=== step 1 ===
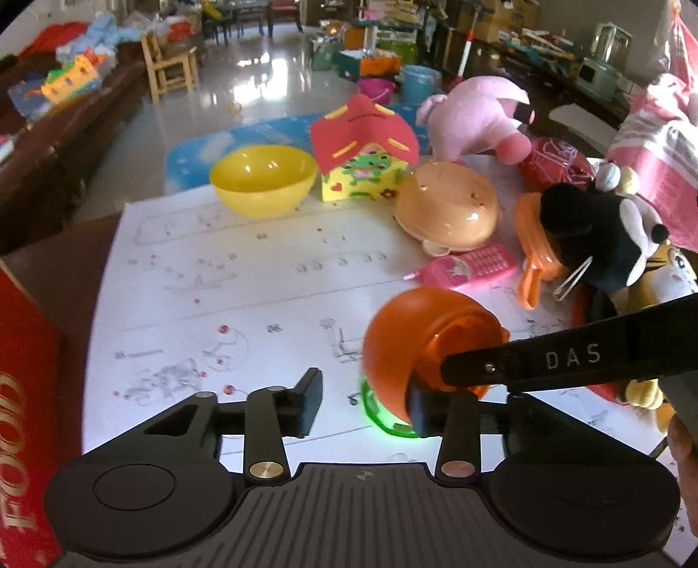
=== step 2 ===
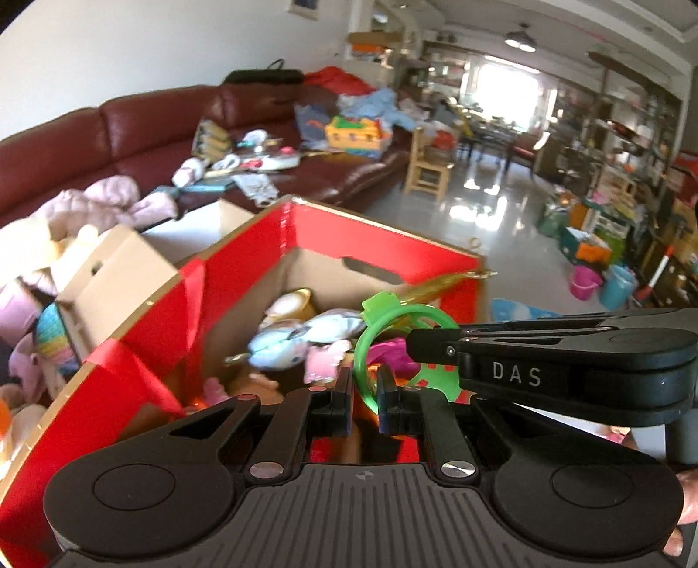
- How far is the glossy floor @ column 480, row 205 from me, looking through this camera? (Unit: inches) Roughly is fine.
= 113
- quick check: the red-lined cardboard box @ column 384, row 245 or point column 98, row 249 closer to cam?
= red-lined cardboard box @ column 384, row 245
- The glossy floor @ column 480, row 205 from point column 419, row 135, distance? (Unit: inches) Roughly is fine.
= 35
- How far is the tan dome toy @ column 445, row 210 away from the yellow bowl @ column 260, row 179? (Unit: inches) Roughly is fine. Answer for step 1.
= 7
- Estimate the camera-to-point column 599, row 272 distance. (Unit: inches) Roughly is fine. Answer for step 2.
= 77
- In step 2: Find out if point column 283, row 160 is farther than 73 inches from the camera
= no
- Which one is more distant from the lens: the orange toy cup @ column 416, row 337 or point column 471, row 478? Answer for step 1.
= orange toy cup @ column 416, row 337
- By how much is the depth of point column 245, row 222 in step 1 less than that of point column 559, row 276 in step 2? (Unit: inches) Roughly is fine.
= 66
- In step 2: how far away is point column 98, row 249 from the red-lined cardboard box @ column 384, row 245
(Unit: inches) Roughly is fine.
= 22
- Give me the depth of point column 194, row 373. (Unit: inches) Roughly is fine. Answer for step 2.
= 12
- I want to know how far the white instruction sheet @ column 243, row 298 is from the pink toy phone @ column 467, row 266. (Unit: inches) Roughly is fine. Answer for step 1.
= 7
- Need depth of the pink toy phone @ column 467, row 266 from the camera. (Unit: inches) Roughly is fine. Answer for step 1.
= 11
